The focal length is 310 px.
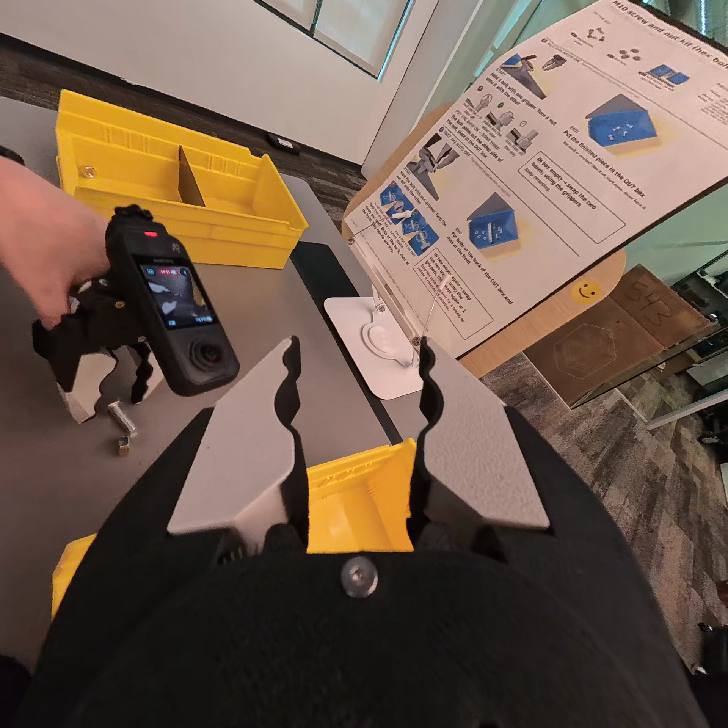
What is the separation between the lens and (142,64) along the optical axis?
2.001m

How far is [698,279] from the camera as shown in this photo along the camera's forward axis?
4880 mm

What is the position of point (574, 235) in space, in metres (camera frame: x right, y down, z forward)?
(0.218, -0.133, 0.317)

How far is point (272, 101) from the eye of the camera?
99.03 inches

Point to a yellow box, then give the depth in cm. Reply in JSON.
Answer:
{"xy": [354, 496], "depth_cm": 37.7}

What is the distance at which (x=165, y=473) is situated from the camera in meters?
0.072

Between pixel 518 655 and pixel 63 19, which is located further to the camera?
pixel 63 19

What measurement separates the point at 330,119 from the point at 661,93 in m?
3.303

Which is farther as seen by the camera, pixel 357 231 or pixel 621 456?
pixel 621 456

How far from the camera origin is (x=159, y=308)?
0.620 ft

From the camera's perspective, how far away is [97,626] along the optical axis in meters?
0.048

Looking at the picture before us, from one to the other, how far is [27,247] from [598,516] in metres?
0.323

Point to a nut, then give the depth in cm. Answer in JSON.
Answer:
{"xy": [88, 172], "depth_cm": 45.2}

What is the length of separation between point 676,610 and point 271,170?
8.871 ft

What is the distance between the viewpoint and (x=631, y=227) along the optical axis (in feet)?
0.962

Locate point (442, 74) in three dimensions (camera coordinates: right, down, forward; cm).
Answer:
(66.8, -246.0, 259.5)

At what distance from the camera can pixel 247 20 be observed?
2.081m

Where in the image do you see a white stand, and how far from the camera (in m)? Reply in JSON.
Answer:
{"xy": [378, 346], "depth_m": 0.553}

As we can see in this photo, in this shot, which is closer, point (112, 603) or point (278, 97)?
point (112, 603)

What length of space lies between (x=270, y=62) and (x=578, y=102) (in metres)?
2.965
